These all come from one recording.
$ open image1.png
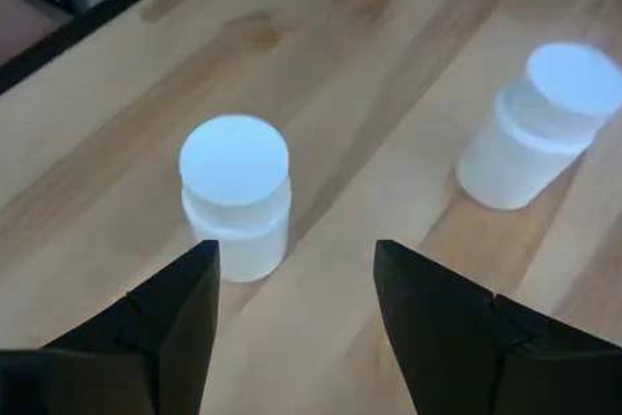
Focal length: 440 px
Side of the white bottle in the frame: right.
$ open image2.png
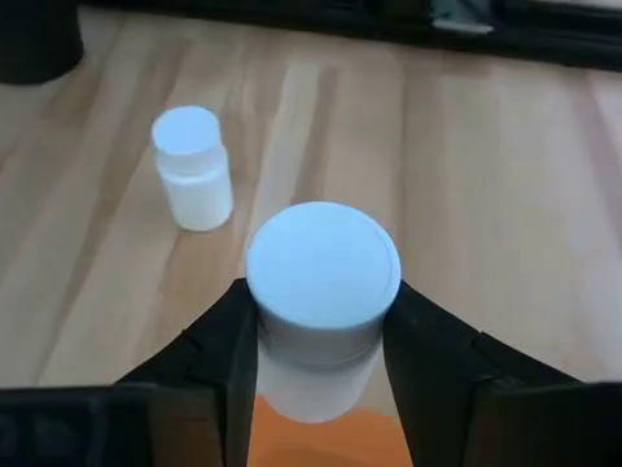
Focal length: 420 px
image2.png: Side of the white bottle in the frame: left.
